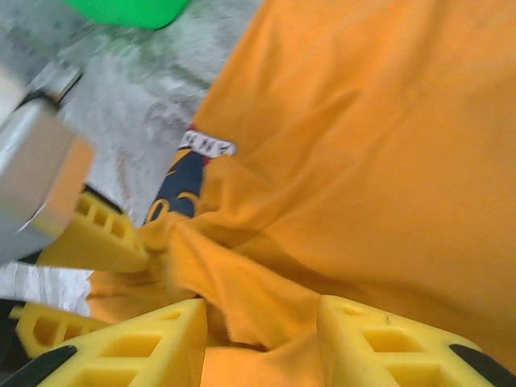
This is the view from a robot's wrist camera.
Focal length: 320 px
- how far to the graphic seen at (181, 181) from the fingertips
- 18.5 cm
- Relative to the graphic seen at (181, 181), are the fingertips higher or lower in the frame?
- lower
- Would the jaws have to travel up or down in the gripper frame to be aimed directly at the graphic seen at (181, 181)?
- down
